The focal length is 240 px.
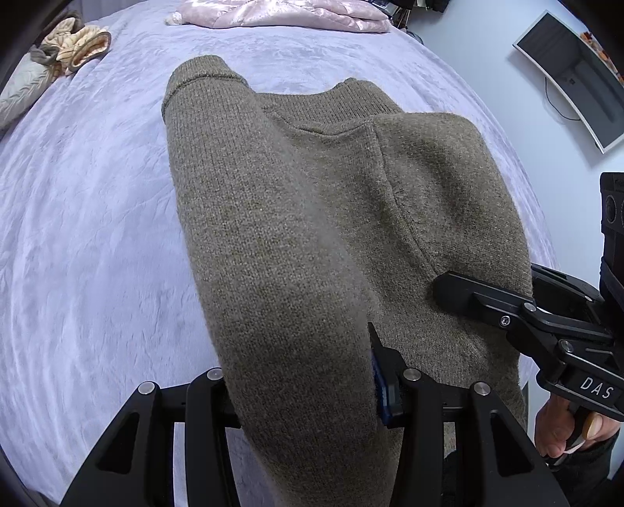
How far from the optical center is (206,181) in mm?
77

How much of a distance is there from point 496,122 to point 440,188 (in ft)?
1.99

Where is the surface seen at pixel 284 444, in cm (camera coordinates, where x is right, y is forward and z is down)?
(-0.9, 6.2, 5.7)

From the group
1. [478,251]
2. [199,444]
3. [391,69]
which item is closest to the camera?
[199,444]

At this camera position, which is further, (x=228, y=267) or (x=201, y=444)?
(x=228, y=267)

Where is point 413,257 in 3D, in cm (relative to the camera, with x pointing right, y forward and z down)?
(6.3, 14.4, -0.5)

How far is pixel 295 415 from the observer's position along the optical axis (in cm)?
6.4

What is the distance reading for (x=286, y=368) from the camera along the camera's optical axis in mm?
66

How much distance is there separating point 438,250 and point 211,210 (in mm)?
133

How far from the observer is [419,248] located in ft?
0.47

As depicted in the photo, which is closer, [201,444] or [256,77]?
[201,444]

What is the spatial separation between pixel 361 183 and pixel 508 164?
490mm

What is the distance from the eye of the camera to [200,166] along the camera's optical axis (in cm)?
7.7

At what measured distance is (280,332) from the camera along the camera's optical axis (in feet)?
0.22

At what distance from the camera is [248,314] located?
68 mm

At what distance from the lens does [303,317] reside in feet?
0.23

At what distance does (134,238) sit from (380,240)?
0.20m

